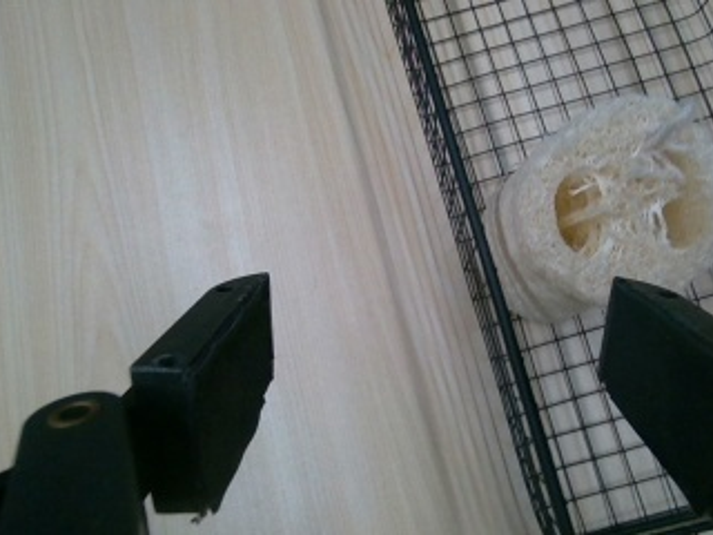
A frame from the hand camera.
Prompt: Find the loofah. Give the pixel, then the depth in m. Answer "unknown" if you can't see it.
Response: (616,206), 0.136 m

